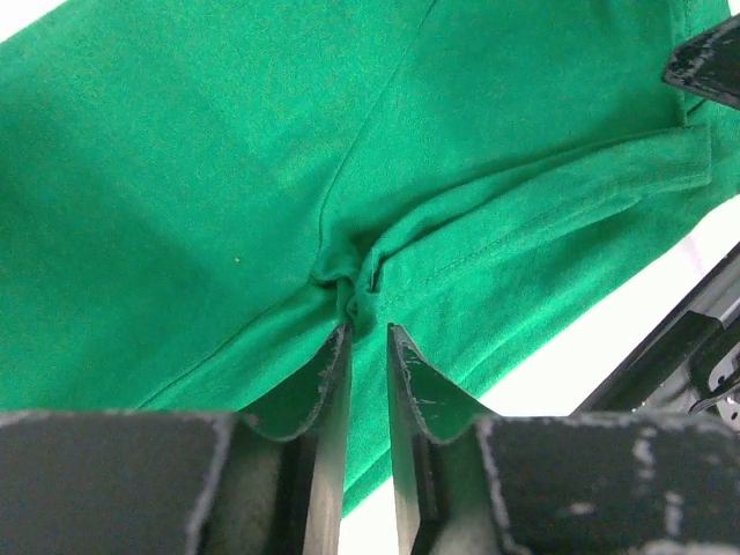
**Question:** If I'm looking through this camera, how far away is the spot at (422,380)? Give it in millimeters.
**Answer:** around 95 mm

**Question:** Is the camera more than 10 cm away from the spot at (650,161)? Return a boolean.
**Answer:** true

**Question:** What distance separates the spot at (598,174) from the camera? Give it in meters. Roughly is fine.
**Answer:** around 0.19 m

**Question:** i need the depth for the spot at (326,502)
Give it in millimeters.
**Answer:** around 69 mm

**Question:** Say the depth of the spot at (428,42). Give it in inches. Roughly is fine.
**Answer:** around 6 in

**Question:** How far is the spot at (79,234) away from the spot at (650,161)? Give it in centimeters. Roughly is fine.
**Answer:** around 22 cm

